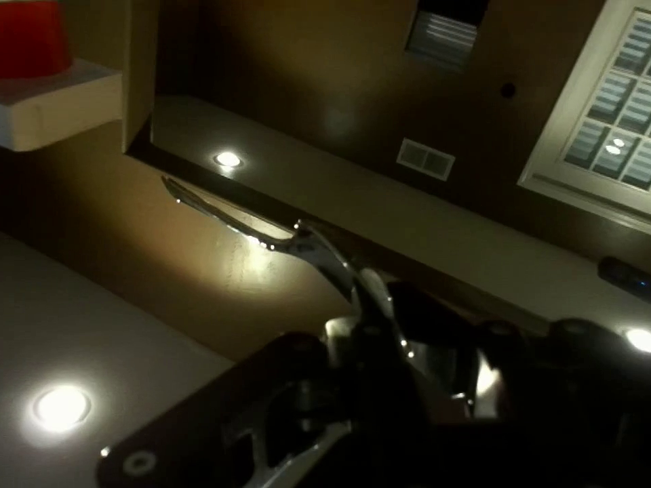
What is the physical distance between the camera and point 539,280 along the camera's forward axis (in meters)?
2.778

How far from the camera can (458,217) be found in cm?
322.3

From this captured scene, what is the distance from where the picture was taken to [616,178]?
3.071 m

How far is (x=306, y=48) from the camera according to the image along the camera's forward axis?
3.328 meters

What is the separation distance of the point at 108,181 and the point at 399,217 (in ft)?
5.257

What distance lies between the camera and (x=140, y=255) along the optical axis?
2331mm

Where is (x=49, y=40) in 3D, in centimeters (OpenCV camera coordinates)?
(-16.0, -11.8, 28.1)

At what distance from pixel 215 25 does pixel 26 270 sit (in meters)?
2.119

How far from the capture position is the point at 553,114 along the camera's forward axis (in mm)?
3019

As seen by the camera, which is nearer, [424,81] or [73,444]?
[73,444]

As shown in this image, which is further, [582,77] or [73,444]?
[582,77]

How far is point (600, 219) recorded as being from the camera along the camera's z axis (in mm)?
3162

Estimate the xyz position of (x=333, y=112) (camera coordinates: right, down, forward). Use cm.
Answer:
(5.5, -90.8, 345.1)

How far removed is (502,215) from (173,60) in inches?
98.18

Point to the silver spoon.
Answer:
(324,257)

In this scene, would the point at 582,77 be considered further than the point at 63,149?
Yes

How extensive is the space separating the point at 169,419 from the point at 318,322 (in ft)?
6.805

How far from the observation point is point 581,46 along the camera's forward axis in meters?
2.818
